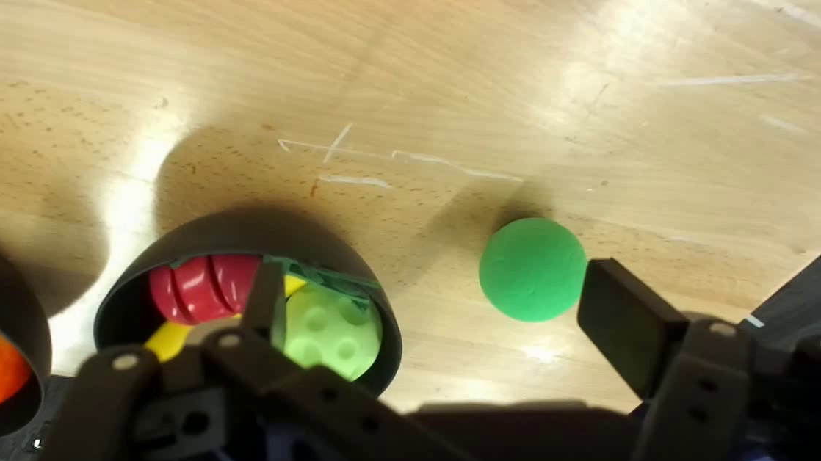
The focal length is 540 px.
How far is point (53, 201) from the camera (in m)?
0.31
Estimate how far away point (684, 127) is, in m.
0.28
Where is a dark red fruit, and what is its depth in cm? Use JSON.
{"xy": [204, 286], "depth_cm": 26.3}
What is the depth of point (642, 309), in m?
0.13
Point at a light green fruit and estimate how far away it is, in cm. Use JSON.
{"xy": [333, 331], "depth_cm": 30.5}
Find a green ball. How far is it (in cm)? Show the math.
Location: (532, 269)
Edge pixels: (522, 321), (541, 218)
Apparent size = √((541 − 522)² + (321 − 218)²) = 105 px
True size ≈ 5.9 cm
Distance from the camera = focal length × true size / apparent size = 540 × 5.9 / 105 = 30.3 cm
